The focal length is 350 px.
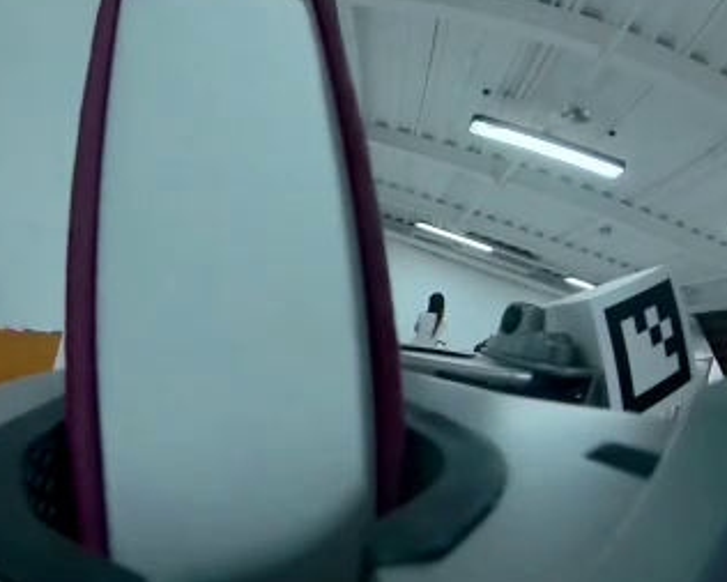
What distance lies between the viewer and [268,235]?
0.068m

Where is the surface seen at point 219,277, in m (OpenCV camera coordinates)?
(-0.027, -0.002, 0.064)

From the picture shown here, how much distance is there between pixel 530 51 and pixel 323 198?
2.642 m

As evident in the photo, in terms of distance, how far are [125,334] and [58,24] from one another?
85.9cm

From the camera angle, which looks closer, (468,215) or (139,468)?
(139,468)

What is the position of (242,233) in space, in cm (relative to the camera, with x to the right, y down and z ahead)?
(-2.3, -1.1, 6.6)

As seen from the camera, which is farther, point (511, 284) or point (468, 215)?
point (511, 284)

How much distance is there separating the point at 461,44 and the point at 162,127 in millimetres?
2659

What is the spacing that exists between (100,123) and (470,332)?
6.231m

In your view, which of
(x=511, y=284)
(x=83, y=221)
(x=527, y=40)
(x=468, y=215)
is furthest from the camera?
(x=511, y=284)

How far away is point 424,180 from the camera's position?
15.297ft

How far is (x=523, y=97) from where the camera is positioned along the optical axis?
2.464 meters

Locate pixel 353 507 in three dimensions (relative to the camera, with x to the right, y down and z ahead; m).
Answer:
(0.001, 0.047, 0.076)

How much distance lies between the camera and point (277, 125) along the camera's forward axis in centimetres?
6.9

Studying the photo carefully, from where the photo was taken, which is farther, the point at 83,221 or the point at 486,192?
the point at 486,192

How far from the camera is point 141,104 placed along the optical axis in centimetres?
5.6

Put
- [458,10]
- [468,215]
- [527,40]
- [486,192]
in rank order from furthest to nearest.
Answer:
[468,215] > [486,192] > [527,40] > [458,10]

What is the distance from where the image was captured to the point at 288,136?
70mm

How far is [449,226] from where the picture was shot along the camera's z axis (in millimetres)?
5379

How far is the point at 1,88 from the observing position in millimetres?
345

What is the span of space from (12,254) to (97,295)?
88.8cm

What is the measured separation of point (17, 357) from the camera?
0.511 meters

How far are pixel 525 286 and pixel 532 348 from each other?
633.5cm
